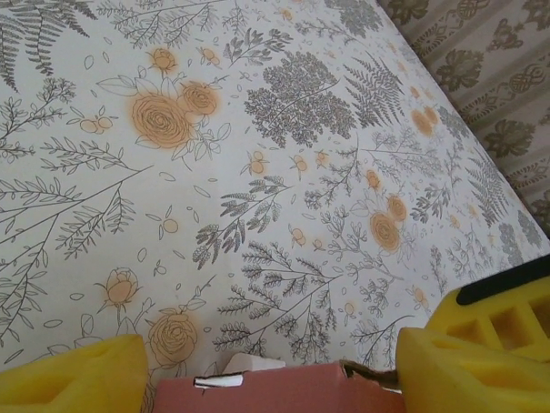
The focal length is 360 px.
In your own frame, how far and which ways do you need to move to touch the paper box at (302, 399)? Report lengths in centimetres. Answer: right 0.8 cm, down 0.8 cm, back 1.0 cm
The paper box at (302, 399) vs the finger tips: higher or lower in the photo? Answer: lower
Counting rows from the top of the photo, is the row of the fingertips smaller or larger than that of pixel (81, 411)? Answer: smaller
